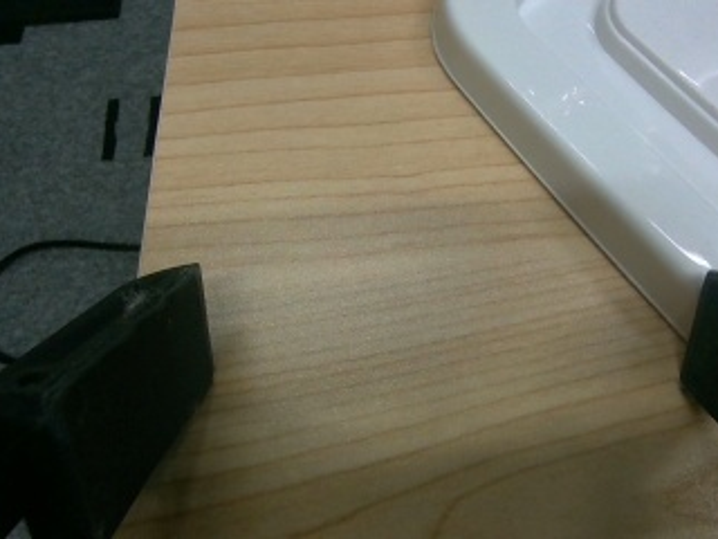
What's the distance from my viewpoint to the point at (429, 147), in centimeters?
12.1 centimeters from the camera.
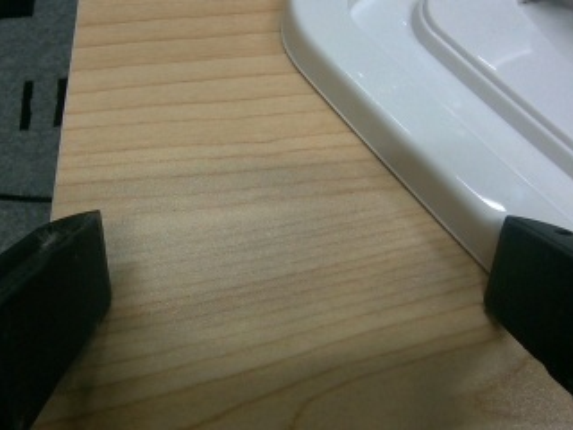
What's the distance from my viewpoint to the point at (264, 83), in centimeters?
12.8 centimeters from the camera.
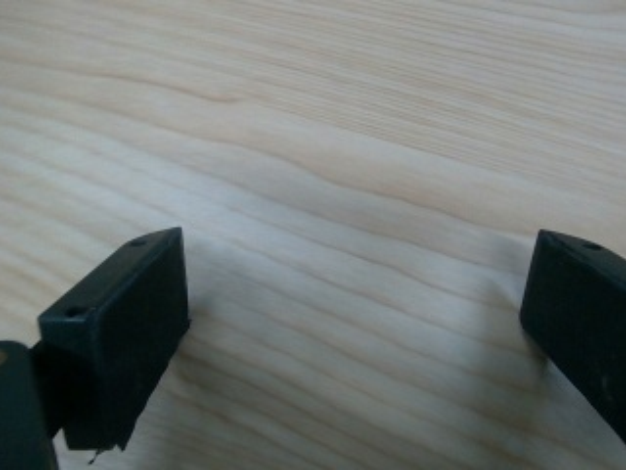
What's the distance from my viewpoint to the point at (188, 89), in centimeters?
13.6 centimeters from the camera.
